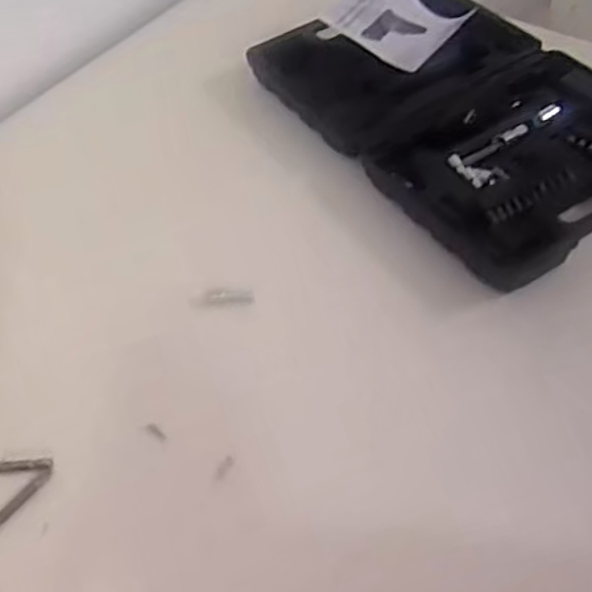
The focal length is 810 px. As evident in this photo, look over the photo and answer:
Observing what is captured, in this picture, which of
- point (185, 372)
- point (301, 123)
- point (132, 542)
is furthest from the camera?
point (301, 123)

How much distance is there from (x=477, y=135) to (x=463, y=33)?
0.127 metres

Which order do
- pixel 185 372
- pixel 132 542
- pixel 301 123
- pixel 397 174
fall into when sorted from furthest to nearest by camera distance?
pixel 301 123 > pixel 397 174 > pixel 185 372 > pixel 132 542

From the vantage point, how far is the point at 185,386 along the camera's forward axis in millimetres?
523

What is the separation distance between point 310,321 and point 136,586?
196mm

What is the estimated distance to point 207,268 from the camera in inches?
22.82

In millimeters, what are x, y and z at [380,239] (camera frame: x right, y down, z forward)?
(62, -42, 589)

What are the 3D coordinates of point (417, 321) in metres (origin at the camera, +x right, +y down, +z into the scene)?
(0.083, 0.016, 0.558)

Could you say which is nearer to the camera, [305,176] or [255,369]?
[255,369]

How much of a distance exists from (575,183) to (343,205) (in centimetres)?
16.8

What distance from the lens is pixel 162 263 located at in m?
0.589

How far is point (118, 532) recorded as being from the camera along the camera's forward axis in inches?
18.82

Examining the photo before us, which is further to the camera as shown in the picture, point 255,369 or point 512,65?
point 512,65

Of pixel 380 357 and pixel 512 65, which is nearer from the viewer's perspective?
pixel 380 357

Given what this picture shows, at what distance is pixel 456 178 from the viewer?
0.599 metres

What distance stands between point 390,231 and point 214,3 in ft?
1.369

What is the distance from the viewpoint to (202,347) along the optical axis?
0.537 m

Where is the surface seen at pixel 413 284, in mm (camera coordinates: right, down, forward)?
(82, -9, 568)

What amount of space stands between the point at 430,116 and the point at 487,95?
0.055 m

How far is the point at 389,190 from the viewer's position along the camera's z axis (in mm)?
607

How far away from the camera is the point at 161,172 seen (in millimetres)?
652

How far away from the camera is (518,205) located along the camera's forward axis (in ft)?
1.855

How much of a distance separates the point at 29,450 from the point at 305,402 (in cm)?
17.3
